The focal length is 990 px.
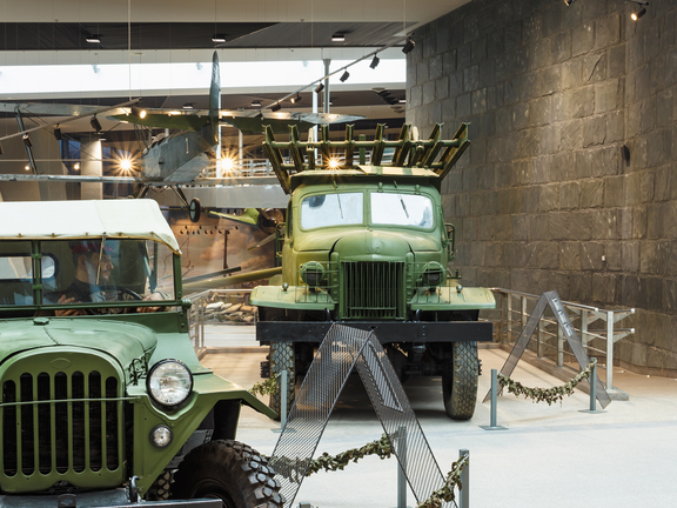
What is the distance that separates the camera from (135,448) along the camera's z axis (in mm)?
4027

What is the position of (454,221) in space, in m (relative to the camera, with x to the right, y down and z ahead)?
(2.46, -0.68, 21.35)

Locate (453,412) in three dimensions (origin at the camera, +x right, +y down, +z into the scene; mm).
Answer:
(1082, 1495, 9372)

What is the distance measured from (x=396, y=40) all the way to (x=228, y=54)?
429 centimetres

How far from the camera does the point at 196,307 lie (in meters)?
14.4

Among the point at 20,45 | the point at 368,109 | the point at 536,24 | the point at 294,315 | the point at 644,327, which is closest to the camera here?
the point at 294,315

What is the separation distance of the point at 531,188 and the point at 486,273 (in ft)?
8.72

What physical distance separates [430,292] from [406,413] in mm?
4334

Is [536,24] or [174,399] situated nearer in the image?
[174,399]

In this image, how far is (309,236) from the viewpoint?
1030 cm

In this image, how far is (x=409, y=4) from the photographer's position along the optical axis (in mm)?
19824

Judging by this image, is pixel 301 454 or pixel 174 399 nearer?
pixel 174 399

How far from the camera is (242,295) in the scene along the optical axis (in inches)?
1109

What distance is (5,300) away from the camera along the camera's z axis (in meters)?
5.01

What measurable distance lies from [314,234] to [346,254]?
0.79 meters

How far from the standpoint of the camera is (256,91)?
2773 cm

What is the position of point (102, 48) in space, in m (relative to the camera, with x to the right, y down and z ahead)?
(-5.61, -4.87, 23.71)

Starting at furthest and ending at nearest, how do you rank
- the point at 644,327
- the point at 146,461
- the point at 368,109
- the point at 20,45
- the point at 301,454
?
1. the point at 368,109
2. the point at 20,45
3. the point at 644,327
4. the point at 301,454
5. the point at 146,461

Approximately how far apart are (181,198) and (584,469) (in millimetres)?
21357

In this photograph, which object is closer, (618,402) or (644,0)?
(618,402)

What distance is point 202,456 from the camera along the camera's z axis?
438 centimetres

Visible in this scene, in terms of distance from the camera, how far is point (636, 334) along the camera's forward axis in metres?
14.6

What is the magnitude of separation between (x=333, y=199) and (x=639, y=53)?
646 cm
